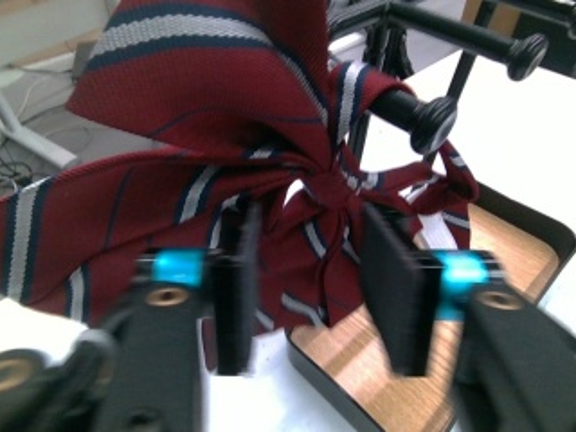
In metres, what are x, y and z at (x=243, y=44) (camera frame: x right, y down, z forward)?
(-0.008, -0.031, 0.070)

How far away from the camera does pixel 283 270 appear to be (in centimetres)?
10.4

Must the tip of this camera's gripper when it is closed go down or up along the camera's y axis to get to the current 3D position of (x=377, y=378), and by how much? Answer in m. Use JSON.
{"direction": "down", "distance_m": 0.085}

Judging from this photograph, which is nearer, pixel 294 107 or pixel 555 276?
pixel 294 107

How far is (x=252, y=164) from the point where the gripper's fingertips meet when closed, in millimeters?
39

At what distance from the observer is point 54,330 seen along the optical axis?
26.0 centimetres

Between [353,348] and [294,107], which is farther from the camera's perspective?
[353,348]

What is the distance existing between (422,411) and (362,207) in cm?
16.4

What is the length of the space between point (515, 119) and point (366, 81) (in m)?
0.415

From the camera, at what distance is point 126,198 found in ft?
0.263

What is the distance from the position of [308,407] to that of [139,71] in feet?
0.675

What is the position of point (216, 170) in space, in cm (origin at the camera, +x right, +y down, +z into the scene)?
(-1.5, -1.0, 8.2)

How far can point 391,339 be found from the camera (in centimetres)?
8.0

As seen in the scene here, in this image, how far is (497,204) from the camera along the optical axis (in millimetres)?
304

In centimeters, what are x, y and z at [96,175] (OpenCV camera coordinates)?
(-3.8, -0.8, 7.6)

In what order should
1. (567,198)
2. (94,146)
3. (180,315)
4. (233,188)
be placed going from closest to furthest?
(180,315)
(233,188)
(567,198)
(94,146)

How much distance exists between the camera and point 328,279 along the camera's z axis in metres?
0.110

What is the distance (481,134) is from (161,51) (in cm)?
40.6

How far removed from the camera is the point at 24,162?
1.408m

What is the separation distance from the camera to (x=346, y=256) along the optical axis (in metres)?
0.107

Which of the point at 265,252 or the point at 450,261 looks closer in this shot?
the point at 450,261

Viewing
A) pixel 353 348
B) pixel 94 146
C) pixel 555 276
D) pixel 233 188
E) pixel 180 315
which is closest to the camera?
pixel 180 315

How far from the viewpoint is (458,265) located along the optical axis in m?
0.075

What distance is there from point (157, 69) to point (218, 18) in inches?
0.56

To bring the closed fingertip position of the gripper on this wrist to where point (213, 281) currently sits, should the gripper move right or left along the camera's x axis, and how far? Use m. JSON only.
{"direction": "left", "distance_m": 0.019}

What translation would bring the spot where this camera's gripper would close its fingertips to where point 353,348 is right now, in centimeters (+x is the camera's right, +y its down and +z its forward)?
(3.4, 7.2, 12.2)
